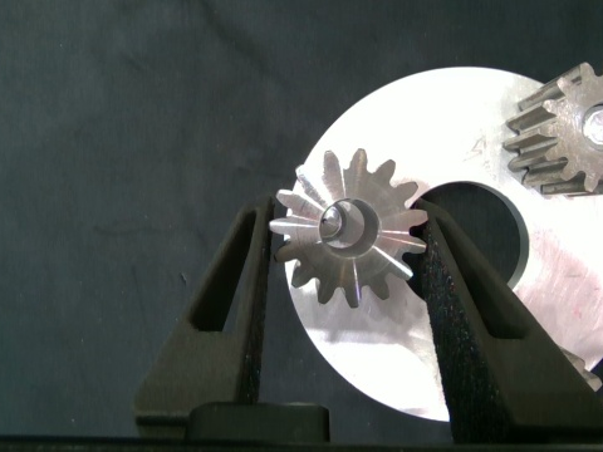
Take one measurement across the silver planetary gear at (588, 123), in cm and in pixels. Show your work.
Actual size: about 4.1 cm
Edges: (586, 63), (592, 192)
Apparent size = sqrt((592 - 586)^2 + (192 - 63)^2) = 129 px
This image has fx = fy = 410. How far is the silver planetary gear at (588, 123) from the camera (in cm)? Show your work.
Depth = focal length * actual size / apparent size = 410 * 4.1 / 129 = 13.0 cm
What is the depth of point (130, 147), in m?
0.168
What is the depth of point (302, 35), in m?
0.164
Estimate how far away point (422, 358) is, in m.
0.161
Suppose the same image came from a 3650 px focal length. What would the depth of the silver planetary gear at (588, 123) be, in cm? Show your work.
Depth = focal length * actual size / apparent size = 3650 * 4.1 / 129 = 116.0 cm
